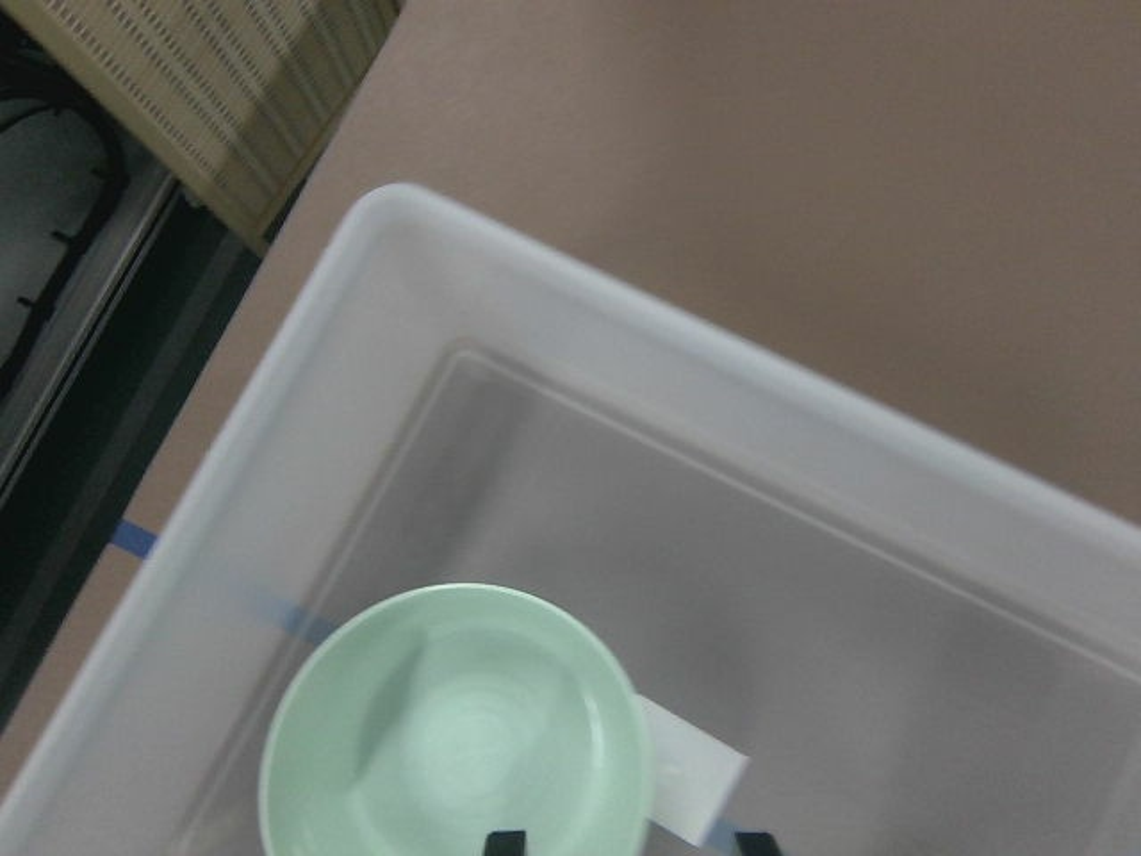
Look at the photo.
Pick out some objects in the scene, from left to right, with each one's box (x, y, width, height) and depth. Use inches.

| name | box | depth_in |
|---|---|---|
| clear plastic bin | [0, 185, 1141, 671] | 11.7 |
| light green bowl | [259, 585, 394, 271] | 11.8 |
| white paper piece | [640, 697, 109, 150] | 11.6 |

